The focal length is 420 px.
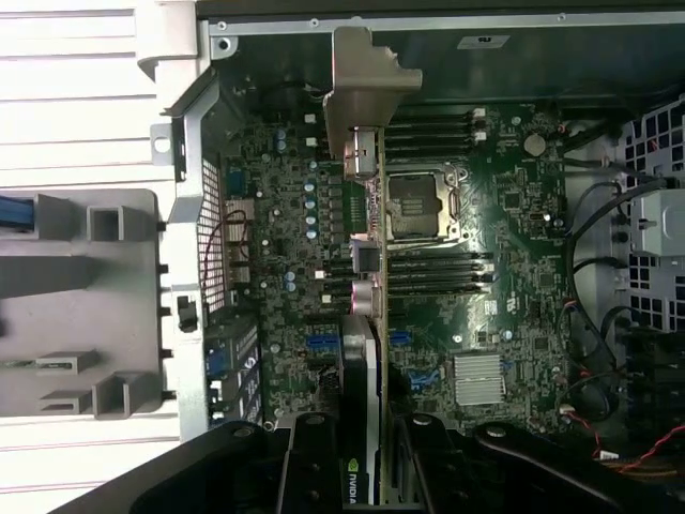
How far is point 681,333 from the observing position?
307 mm

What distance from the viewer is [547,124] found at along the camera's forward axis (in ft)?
1.263

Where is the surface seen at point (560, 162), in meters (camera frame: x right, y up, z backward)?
(0.201, 0.092, -0.385)

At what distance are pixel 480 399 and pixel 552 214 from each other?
182 millimetres

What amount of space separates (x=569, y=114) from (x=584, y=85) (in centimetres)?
5.1

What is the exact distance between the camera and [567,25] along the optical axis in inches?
9.22

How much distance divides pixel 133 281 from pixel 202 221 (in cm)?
14.8

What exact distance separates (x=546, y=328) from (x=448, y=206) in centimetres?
14.5

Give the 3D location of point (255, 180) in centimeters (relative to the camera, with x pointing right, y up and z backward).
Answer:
(-7.7, 7.3, -37.6)

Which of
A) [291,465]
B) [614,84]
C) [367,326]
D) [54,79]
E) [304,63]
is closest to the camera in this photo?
[291,465]

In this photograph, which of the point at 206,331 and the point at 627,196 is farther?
the point at 627,196

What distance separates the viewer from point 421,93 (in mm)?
355

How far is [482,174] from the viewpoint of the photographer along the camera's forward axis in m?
0.382

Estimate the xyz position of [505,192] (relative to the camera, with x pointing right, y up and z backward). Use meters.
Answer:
(0.150, 0.064, -0.383)

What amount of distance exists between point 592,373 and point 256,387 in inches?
11.94

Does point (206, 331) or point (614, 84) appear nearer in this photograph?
point (206, 331)

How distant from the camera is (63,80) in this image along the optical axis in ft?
1.273

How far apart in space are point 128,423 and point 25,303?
147 mm

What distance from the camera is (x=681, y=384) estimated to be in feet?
1.035

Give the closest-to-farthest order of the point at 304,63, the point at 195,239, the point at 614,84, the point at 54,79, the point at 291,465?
the point at 291,465 → the point at 195,239 → the point at 304,63 → the point at 614,84 → the point at 54,79

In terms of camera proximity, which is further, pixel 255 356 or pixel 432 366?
pixel 432 366

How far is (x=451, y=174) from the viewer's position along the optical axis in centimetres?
37.6

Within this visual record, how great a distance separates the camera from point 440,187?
1.236ft
